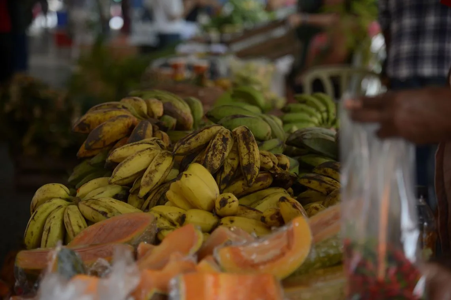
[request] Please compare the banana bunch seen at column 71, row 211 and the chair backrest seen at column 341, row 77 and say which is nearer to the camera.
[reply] banana bunch
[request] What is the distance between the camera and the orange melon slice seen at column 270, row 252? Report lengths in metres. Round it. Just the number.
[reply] 1.3
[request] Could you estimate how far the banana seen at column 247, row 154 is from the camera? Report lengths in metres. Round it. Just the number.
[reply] 1.7
